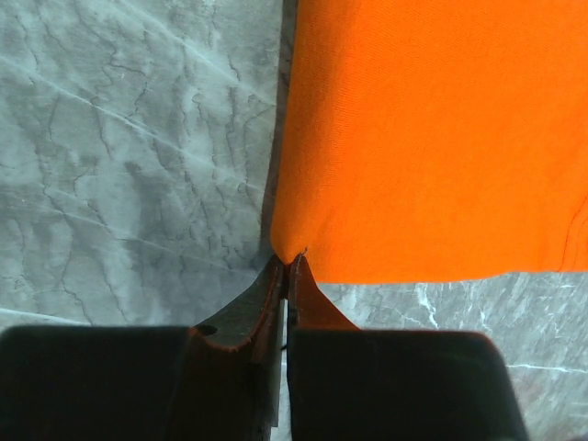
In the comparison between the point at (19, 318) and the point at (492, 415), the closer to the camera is the point at (492, 415).
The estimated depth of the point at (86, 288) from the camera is 12.7 cm.
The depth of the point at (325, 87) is 12.1 cm.
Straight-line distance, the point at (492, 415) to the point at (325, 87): 11.0 cm.
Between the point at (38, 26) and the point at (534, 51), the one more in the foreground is the point at (38, 26).
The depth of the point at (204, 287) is 14.4 cm.
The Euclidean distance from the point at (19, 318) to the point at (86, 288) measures 2.3 cm.
